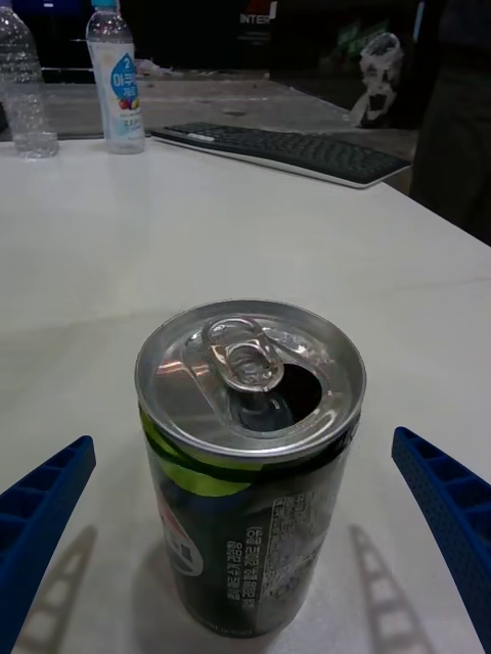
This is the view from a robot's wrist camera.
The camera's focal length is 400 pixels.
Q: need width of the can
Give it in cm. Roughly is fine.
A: 5
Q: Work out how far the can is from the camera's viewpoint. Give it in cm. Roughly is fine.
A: 8
